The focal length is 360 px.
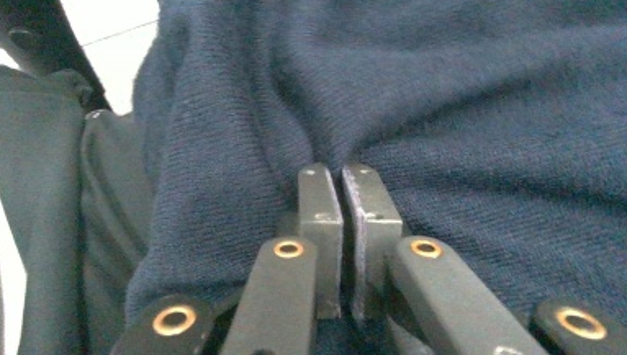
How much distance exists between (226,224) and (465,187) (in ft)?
0.224

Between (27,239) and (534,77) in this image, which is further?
(27,239)

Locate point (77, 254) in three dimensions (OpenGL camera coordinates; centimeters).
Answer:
(-13.9, -4.6, -20.5)

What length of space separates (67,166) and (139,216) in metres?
0.058

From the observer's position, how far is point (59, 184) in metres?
0.214

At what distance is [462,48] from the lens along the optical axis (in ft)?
0.445

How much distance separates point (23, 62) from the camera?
1.040 feet

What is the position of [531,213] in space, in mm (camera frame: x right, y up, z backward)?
(58, -10, -97)

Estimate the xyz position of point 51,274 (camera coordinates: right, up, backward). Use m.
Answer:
(-0.143, -0.053, -0.189)

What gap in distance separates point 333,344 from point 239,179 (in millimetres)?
49

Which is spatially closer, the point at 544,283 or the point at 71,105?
the point at 544,283

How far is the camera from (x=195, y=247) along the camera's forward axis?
93 millimetres

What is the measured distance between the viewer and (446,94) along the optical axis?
0.381 ft

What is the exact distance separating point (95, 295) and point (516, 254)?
0.727 ft

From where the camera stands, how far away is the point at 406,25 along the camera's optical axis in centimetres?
14.6

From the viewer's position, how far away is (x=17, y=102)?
0.243 metres

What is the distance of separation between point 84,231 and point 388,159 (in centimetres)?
19.8

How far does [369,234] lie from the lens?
81mm

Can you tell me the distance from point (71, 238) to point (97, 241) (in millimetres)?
15

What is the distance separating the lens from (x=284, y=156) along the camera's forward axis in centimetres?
11.8

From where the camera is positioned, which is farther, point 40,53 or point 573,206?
point 40,53

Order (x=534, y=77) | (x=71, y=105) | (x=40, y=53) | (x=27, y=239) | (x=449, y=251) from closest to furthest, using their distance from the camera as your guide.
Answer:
(x=449, y=251)
(x=534, y=77)
(x=27, y=239)
(x=71, y=105)
(x=40, y=53)

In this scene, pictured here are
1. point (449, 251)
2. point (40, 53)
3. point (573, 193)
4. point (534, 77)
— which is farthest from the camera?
point (40, 53)
